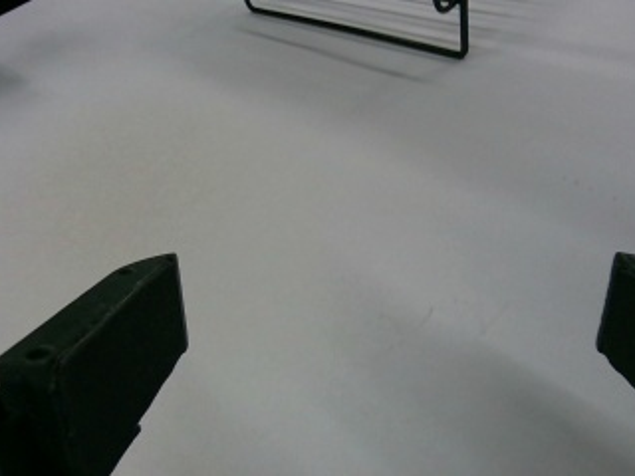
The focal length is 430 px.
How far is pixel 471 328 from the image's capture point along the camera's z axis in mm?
140

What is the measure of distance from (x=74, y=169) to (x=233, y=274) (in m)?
0.152

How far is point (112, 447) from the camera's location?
7.1cm

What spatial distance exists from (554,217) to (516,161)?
0.110ft

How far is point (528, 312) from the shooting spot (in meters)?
0.138

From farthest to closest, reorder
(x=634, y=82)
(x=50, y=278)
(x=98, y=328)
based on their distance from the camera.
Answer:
(x=50, y=278) → (x=634, y=82) → (x=98, y=328)

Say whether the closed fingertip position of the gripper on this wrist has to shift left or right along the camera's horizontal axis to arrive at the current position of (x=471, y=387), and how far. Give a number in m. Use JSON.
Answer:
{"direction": "right", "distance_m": 0.030}

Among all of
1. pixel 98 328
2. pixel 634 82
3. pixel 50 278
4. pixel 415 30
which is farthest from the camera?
pixel 415 30

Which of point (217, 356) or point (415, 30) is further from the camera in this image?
point (415, 30)

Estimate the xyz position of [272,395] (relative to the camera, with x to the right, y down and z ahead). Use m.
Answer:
(-0.015, 0.053, 0.146)

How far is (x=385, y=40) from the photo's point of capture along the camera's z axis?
0.880 ft

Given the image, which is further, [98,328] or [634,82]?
[634,82]

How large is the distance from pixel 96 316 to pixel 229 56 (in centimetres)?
28.0

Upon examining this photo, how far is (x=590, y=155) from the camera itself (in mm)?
170

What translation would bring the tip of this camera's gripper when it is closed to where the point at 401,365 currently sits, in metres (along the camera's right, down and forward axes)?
(0.010, 0.036, 0.028)

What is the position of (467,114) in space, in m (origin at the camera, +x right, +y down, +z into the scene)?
(0.074, -0.061, 0.206)

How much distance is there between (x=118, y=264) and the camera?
0.680 feet

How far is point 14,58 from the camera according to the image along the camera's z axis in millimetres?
421

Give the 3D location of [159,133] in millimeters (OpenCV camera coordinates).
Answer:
(-96, -64, 271)

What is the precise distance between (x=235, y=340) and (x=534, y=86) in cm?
18.3

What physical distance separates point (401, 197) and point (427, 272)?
4.1 cm

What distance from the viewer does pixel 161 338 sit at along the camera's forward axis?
0.086m

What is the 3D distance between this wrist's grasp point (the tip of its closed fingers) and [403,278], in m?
0.051

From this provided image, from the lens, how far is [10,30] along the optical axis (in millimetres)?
477

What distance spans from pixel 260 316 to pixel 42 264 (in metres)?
0.127

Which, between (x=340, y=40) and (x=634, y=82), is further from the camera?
(x=340, y=40)

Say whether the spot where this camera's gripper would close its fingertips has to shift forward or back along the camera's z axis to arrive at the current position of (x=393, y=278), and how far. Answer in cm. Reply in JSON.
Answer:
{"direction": "forward", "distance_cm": 5.0}
